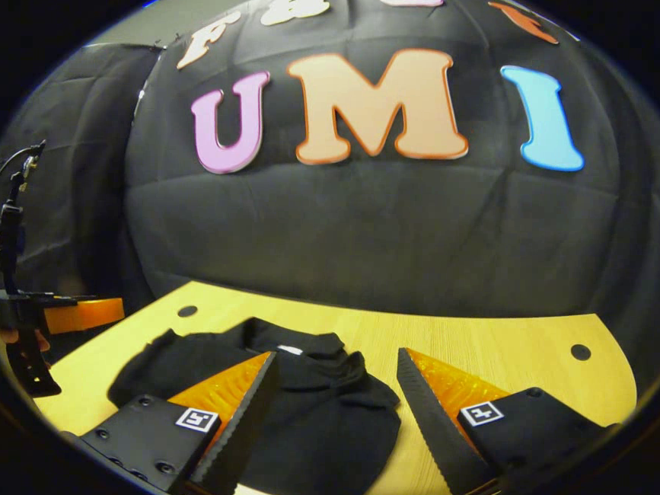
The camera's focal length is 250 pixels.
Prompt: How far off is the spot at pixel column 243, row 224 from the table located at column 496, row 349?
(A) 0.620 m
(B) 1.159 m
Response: (A) 0.620 m

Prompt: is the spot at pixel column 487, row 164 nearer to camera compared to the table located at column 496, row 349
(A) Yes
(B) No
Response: (B) No

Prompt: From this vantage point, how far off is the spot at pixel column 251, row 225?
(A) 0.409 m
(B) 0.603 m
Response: (B) 0.603 m

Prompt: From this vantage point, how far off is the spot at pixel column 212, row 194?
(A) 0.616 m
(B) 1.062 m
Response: (A) 0.616 m

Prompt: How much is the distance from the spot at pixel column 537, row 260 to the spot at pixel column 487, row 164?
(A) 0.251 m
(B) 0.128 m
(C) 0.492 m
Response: (A) 0.251 m

